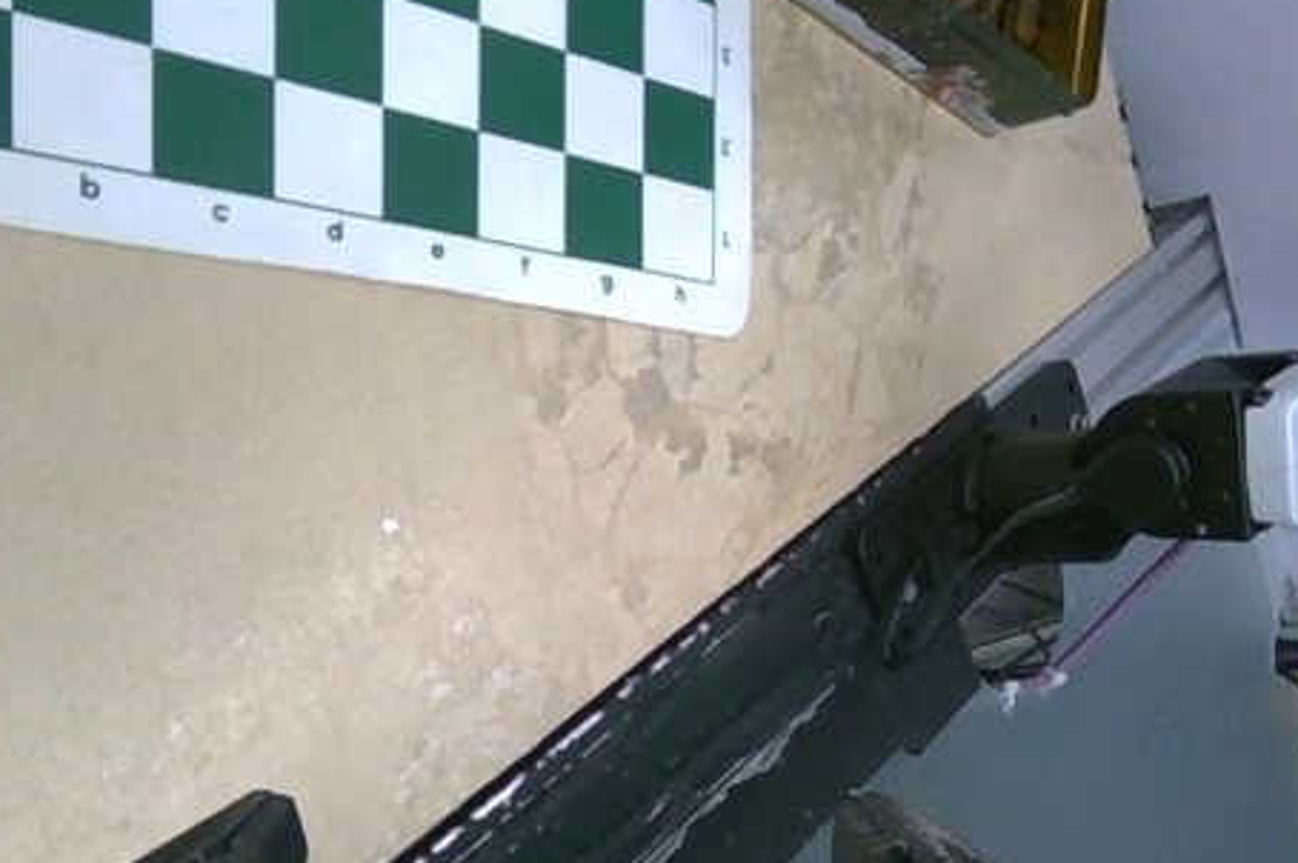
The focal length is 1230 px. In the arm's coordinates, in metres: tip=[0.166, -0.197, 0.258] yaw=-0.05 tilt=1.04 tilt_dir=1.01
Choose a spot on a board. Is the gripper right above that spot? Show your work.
Board: pixel (373, 95)
Where the gripper would land: (35, 713)
Offset right in the image ≈ 0.095 m
Offset up in the image ≈ 0.197 m
Image right, in the arm's axes = (cos(yaw), sin(yaw)) = (cos(-0.05), sin(-0.05)) = (0.999, -0.050)
Image up, in the arm's axes = (-sin(yaw), cos(yaw)) = (0.050, 0.999)
Move = offset right × image right + offset up × image up = 0.095 × (0.999, -0.050) + 0.197 × (0.050, 0.999) = (0.105, 0.192) m
Target = tip + move = (0.166, -0.197) + (0.105, 0.192) = (0.271, -0.005) m
Distance to move = √(0.105² + 0.192²) = 0.219 m
Lined up (within 0.02 m)? 0.219 ≥ 0.02, so no
